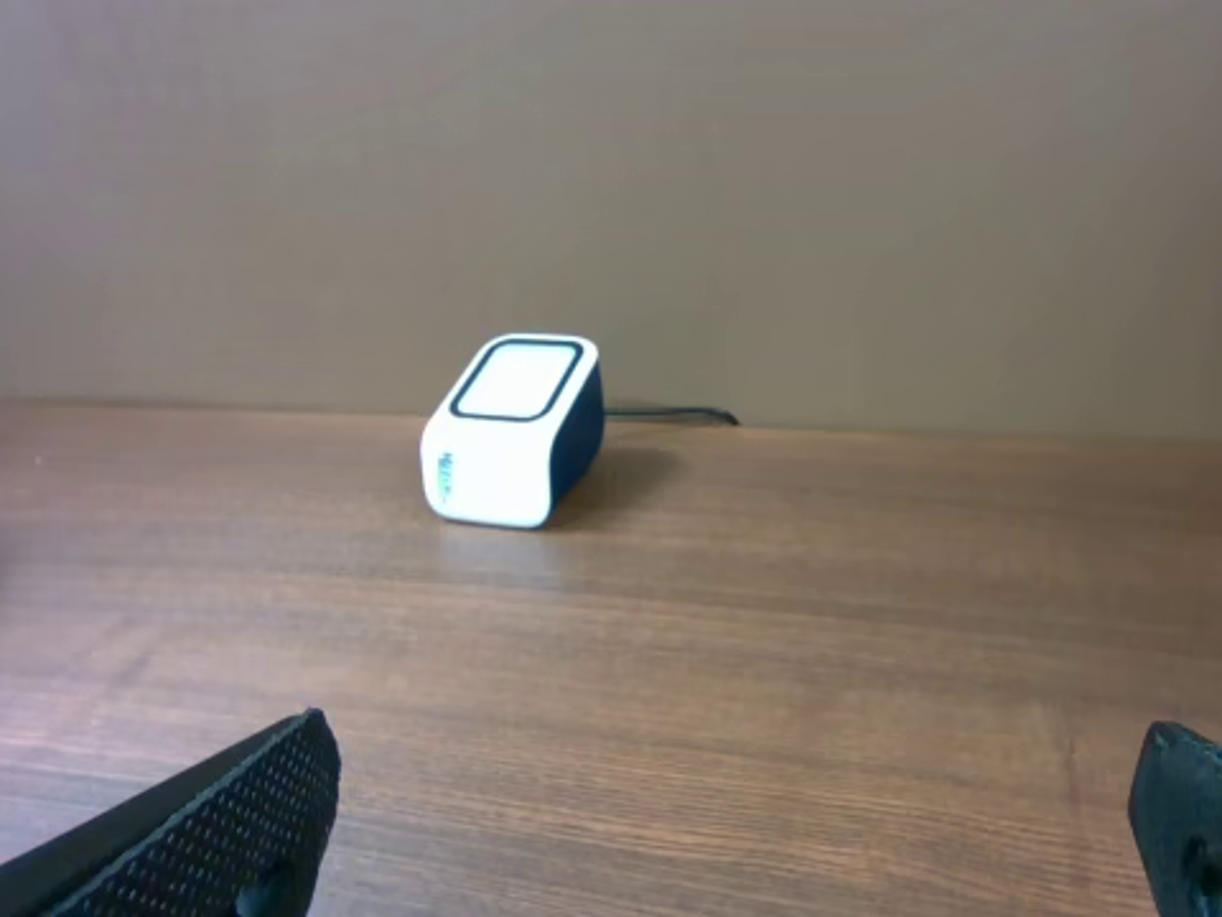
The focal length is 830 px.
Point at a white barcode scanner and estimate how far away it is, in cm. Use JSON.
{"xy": [515, 429], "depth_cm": 50.0}
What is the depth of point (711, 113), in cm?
54.5
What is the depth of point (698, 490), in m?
0.551
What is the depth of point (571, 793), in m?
0.325
